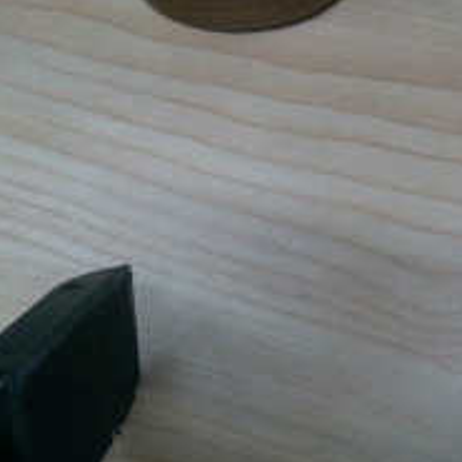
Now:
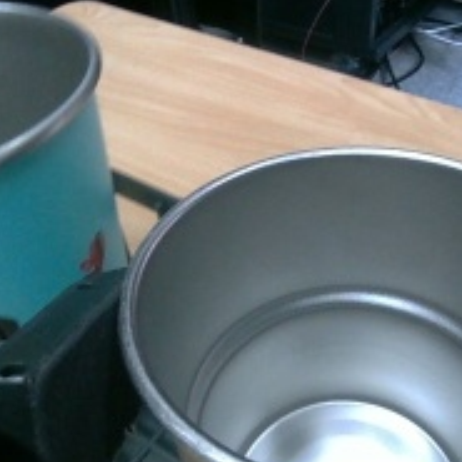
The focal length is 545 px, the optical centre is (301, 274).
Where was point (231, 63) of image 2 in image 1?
out of view
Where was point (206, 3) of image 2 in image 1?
out of view
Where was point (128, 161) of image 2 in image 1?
out of view
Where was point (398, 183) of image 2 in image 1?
out of view
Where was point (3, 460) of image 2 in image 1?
on the gripper
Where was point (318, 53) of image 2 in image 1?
out of view
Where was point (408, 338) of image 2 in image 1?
out of view
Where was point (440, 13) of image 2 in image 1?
out of view
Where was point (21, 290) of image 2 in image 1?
out of view
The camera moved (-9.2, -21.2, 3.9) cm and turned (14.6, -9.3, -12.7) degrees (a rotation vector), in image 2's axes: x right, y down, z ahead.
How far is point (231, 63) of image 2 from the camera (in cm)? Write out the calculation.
Match in image 1: out of view, so can't triangulate
Estimated depth: about 45.8 cm
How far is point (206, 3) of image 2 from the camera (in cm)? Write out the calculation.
Match in image 1: out of view, so can't triangulate
Estimated depth: about 160.8 cm
